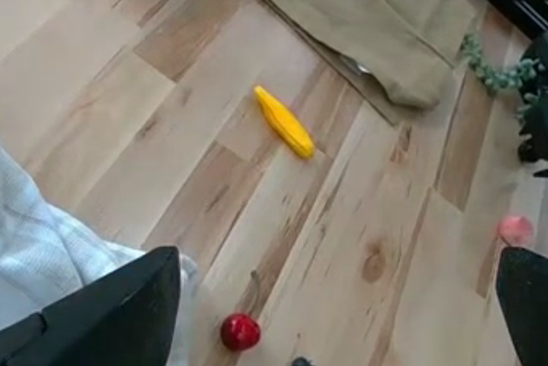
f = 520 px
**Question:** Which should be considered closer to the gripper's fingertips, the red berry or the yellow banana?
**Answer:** red berry

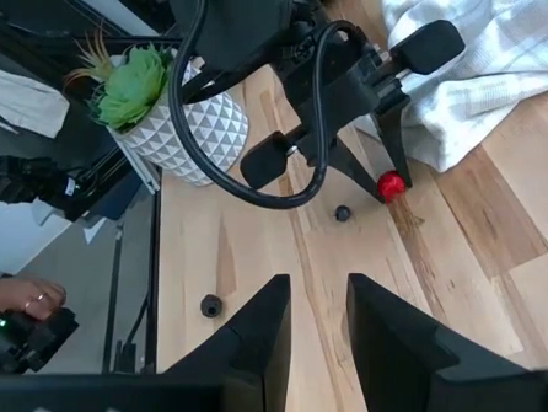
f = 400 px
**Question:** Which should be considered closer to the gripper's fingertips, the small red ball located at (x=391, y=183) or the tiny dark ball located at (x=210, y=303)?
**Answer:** small red ball

